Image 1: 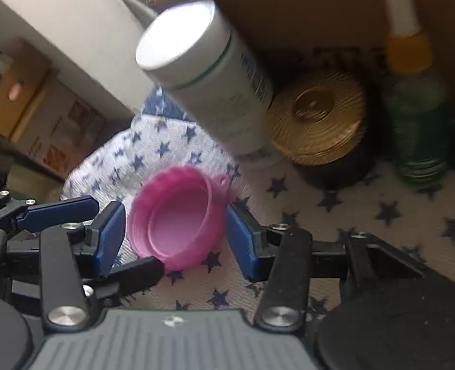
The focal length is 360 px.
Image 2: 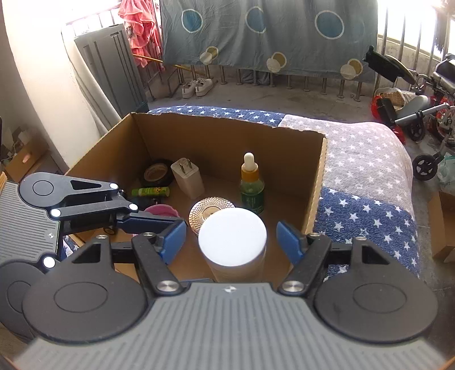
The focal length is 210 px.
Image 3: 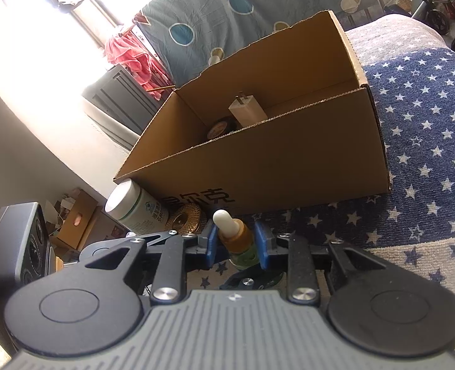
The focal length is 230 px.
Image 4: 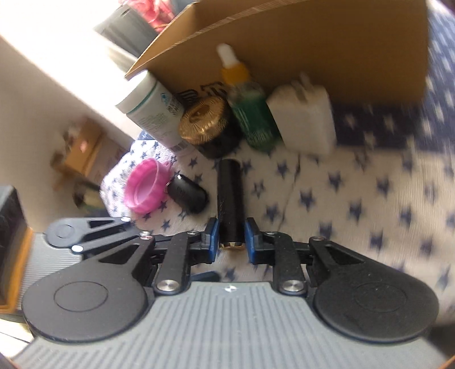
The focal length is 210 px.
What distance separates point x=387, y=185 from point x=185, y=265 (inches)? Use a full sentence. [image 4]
The direct distance between point x=387, y=185 and point x=185, y=265 works out to 6.5 in.

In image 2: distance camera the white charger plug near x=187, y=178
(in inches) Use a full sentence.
The picture puts the white charger plug near x=187, y=178 at a depth of 11.4 in.

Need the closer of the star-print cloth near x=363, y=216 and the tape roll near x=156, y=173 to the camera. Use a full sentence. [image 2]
In the comparison between the star-print cloth near x=363, y=216 and the tape roll near x=156, y=173, the closer to the camera is the star-print cloth.

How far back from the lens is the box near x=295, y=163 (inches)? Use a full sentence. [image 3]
Relative to the camera, the box near x=295, y=163 sits at a depth of 7.0 in.

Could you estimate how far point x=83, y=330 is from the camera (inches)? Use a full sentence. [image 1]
Looking through the camera, point x=83, y=330 is about 2.2 in away.

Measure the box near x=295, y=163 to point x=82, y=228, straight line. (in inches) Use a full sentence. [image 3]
The direct distance between the box near x=295, y=163 and point x=82, y=228 works out to 48.3 in.

